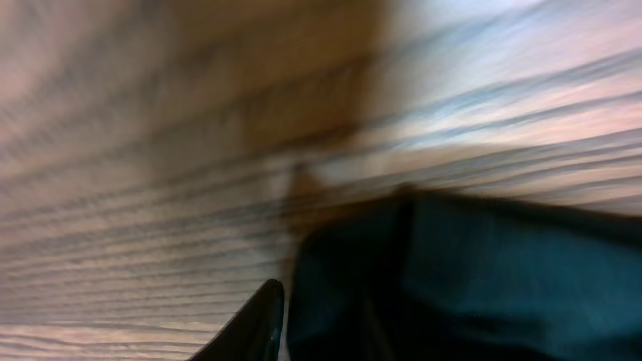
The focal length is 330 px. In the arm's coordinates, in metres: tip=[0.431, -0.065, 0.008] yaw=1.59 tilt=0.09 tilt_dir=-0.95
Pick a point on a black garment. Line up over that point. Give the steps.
Black garment: at (448, 279)
Spot straight below the gripper: (320, 277)
Error right in the picture ≈ 0.038 m
Error up in the picture ≈ 0.002 m
Picture right, in the arm's axes = (cos(yaw), sin(yaw)) = (cos(1.59), sin(1.59)) = (-0.019, 1.000)
Picture up, in the arm's axes = (-sin(yaw), cos(yaw)) = (-1.000, -0.019)
Move = error right × picture right + error up × picture up = 0.038 × (-0.019, 1.000) + 0.002 × (-1.000, -0.019) = (-0.003, 0.038) m
Target = tip + move = (0.431, -0.065) + (-0.003, 0.038) = (0.428, -0.027) m
Length of the move = √((-0.003)² + 0.038²) = 0.038 m
Lined up before moving (within 0.02 m)? 0.038 ≥ 0.02, so no
